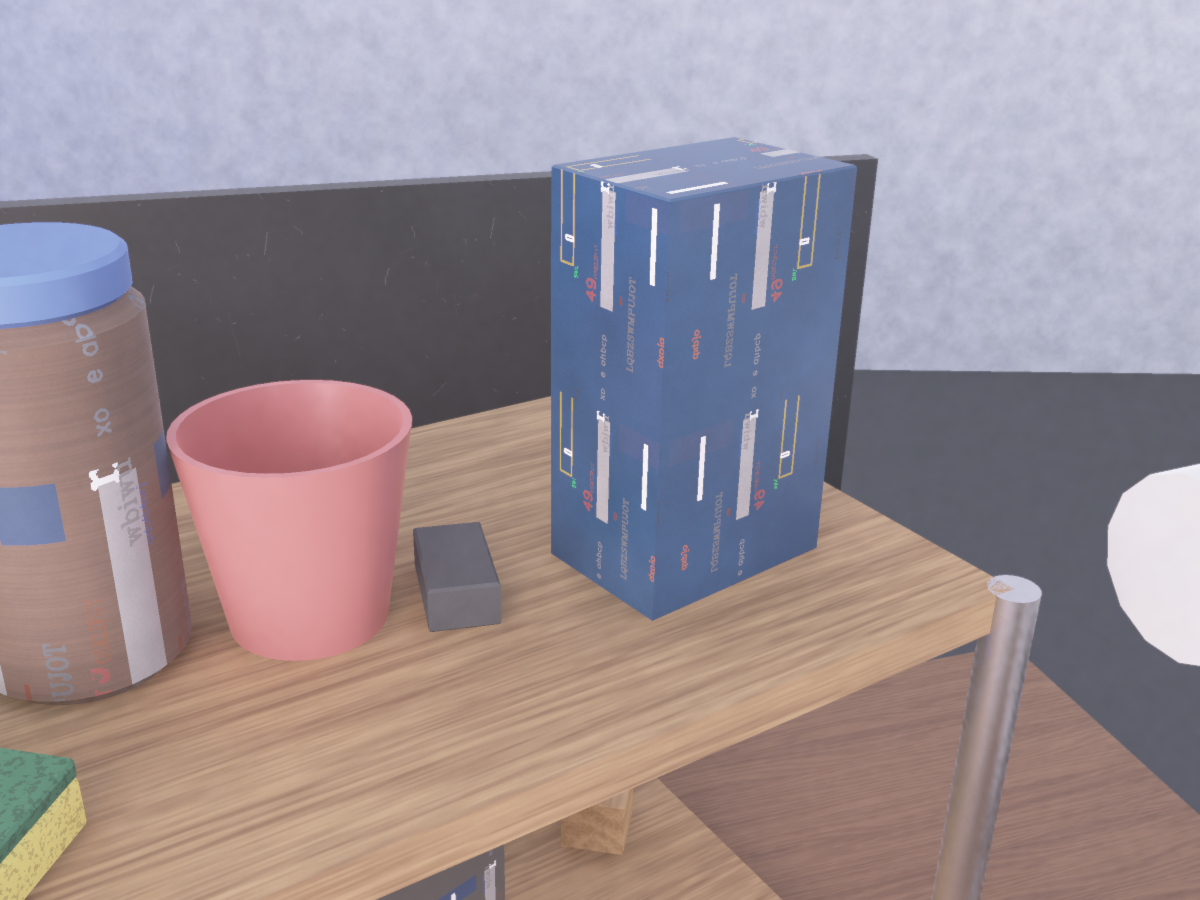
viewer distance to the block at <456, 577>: 45 centimetres
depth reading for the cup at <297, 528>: 40 centimetres
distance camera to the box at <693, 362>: 43 centimetres
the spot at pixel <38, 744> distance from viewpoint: 39 centimetres
